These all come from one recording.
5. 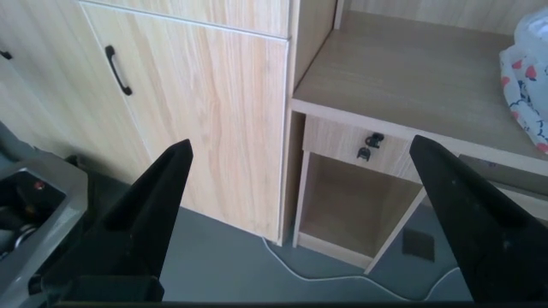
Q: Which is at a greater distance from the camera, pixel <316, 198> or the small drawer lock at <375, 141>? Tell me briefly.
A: Looks like pixel <316, 198>.
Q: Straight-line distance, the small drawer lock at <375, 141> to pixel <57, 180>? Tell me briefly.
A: Approximately 39.0 inches.
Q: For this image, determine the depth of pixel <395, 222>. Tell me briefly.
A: I'd say 29.4 inches.
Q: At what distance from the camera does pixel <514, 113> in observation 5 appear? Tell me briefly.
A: 19.0 inches or so.
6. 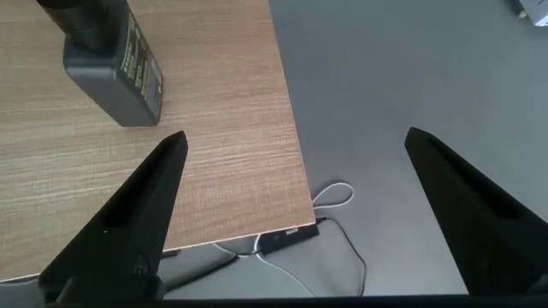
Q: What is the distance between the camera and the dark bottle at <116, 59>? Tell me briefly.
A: 7.2 inches from the camera.
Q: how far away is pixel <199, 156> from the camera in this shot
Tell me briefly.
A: Roughly 10.7 inches.
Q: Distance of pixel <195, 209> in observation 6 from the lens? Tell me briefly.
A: 10.1 inches or so.
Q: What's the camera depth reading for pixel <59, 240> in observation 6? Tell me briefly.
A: It's roughly 9.2 inches from the lens.
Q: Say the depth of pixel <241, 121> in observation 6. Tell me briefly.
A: Close to 11.4 inches.
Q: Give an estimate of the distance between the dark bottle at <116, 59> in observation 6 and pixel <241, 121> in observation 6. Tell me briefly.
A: ~5.1 inches
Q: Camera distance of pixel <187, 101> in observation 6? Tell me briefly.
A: Looks like 11.3 inches.
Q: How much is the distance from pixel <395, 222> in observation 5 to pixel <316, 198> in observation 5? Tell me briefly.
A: Estimated: 13.2 inches.
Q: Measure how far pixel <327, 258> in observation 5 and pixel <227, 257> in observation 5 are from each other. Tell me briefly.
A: Around 14.1 inches, point to point.
